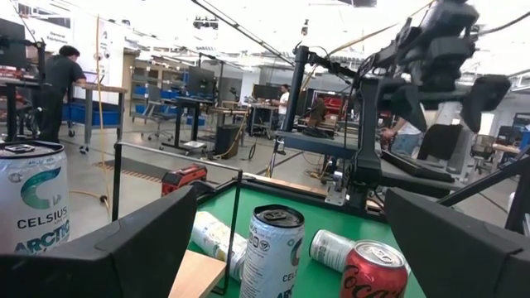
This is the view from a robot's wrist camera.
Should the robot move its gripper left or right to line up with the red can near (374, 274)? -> Right.
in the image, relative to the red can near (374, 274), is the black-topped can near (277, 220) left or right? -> Left.
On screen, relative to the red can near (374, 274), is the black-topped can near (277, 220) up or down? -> Up.
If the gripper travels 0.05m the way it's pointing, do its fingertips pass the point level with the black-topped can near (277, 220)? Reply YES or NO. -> NO.
